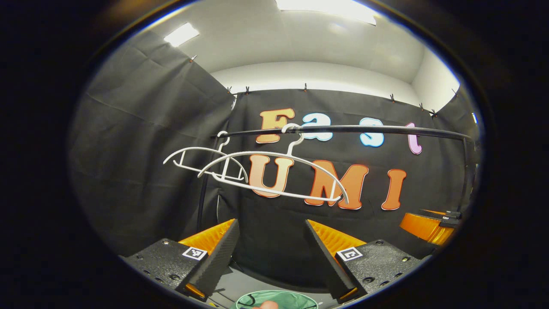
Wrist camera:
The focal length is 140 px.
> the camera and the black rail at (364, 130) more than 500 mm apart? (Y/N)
N
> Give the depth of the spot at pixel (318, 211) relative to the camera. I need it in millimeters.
I'd say 708 mm.
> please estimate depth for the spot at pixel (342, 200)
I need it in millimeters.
Looks like 669 mm.
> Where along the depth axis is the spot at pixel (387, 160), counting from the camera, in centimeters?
Its depth is about 61.9 cm.
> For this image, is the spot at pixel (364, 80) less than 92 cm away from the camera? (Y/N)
N
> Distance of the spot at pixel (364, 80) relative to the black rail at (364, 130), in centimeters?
roughly 187.9 cm
